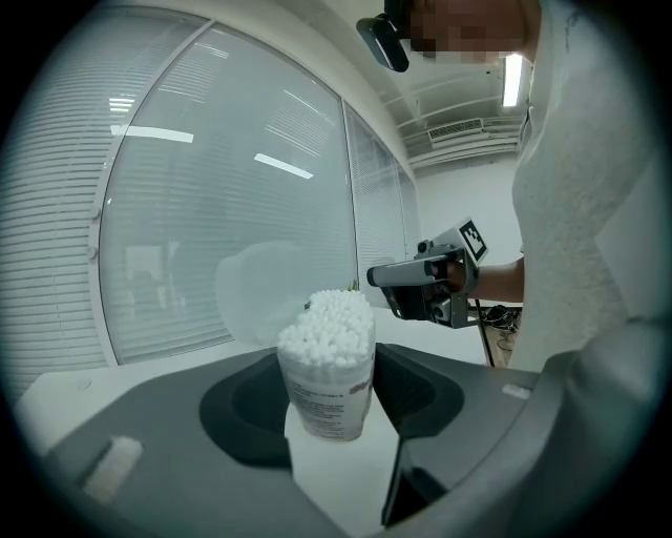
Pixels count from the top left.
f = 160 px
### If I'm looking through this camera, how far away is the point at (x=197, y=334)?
approx. 34 cm

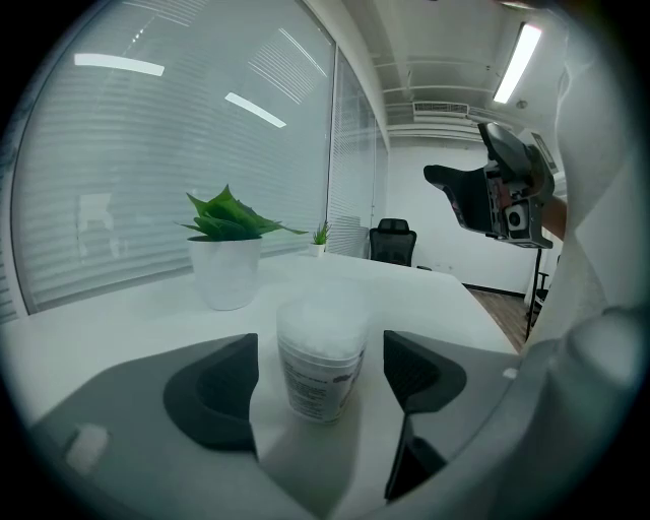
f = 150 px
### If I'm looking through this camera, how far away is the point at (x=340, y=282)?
approx. 32 cm

